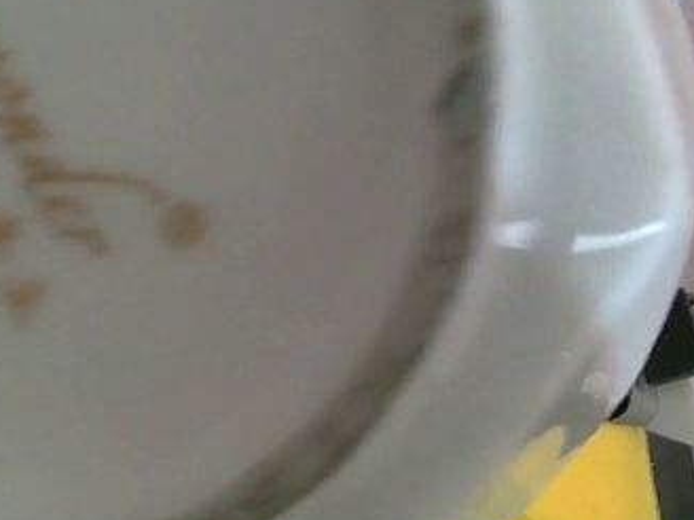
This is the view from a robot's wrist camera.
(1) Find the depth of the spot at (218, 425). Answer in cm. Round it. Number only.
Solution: 5
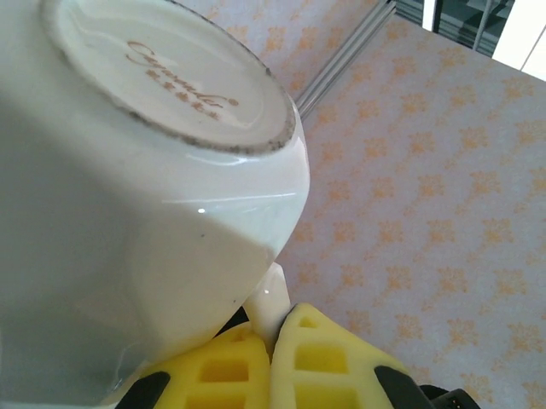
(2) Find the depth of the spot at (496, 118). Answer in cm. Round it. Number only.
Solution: 66
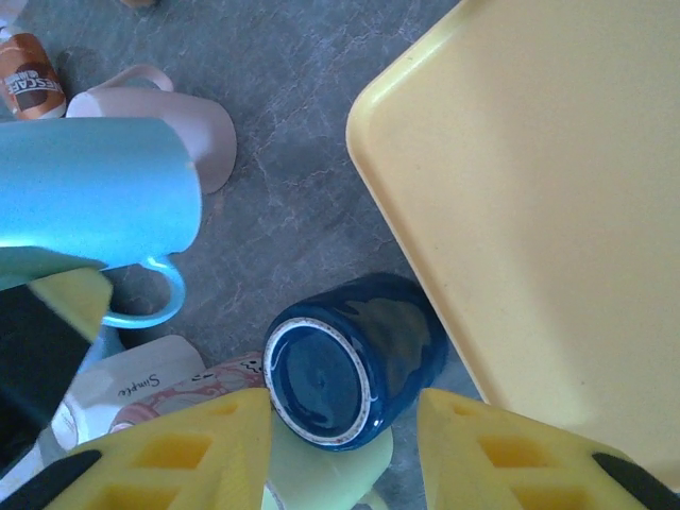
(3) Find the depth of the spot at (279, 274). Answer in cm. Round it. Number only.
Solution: 34
